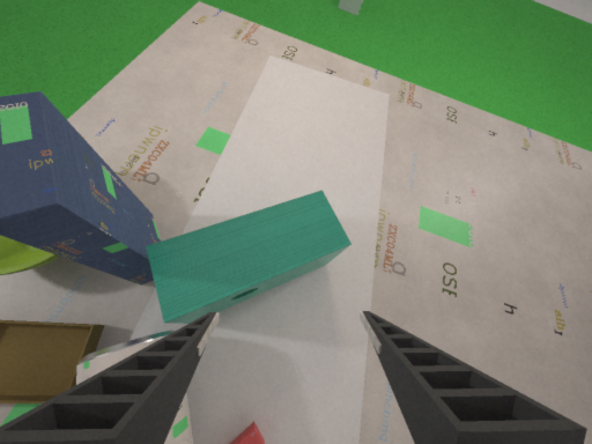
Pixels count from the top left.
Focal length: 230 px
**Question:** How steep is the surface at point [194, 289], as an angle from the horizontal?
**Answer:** 0°

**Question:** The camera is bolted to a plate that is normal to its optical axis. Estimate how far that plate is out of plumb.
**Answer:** 64°

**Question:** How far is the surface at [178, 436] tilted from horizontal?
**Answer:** 65°

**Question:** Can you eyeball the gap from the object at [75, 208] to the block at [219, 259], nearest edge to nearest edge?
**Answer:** 0.7 centimeters

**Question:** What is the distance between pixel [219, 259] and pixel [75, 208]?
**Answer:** 10.0 centimeters

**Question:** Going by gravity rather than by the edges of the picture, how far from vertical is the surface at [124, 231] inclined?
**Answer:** 0°

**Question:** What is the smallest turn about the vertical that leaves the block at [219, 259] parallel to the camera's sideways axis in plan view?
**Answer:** 25°

